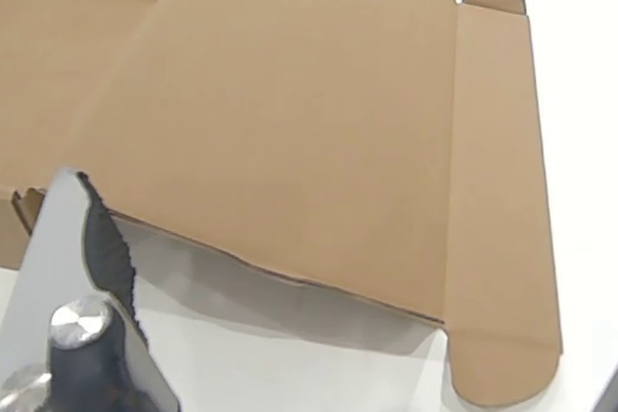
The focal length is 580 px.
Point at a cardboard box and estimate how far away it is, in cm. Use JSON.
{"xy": [305, 110], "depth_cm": 33.5}
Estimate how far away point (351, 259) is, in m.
0.275
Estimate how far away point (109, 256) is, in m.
0.100
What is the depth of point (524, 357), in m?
0.291
